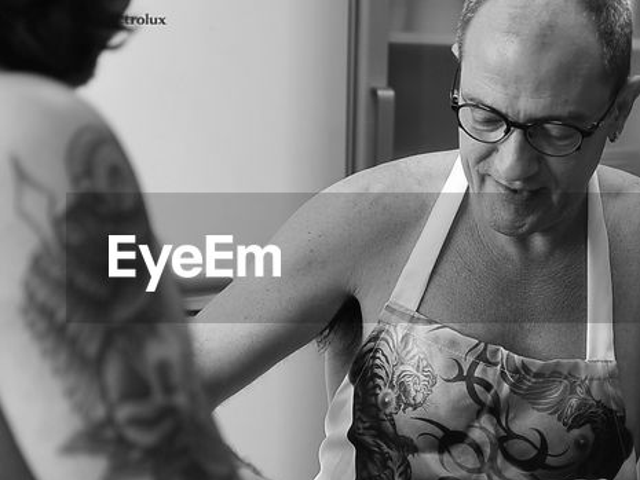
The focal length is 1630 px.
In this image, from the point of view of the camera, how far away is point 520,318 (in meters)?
1.77

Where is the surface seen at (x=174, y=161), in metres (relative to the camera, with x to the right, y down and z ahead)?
(-0.22, -0.12, 2.51)

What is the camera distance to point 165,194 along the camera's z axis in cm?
251

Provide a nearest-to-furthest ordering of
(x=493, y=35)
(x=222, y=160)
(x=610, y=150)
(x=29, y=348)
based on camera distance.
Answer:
(x=29, y=348)
(x=493, y=35)
(x=222, y=160)
(x=610, y=150)

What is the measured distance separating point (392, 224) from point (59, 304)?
3.30 ft

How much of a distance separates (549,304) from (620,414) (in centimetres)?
15

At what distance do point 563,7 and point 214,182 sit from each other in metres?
1.03

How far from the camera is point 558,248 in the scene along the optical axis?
70.8 inches

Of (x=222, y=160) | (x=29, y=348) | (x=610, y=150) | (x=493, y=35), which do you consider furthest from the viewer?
(x=610, y=150)

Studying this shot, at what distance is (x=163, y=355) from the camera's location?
34.7 inches

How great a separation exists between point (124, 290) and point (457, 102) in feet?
2.75

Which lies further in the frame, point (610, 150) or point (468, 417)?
point (610, 150)

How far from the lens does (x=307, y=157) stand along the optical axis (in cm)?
260

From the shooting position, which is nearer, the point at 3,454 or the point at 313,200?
the point at 3,454

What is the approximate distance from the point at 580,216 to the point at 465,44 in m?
0.27

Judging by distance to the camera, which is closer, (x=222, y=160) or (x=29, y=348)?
(x=29, y=348)

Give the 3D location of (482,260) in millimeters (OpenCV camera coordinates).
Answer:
(179, 23, 1793)

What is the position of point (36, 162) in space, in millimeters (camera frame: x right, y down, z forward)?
(-149, -40, 856)

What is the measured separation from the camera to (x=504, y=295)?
1779 mm

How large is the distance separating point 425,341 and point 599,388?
0.61 feet

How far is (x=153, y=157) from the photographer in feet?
8.21

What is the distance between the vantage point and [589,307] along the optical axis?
175cm

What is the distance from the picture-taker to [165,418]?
0.88 metres
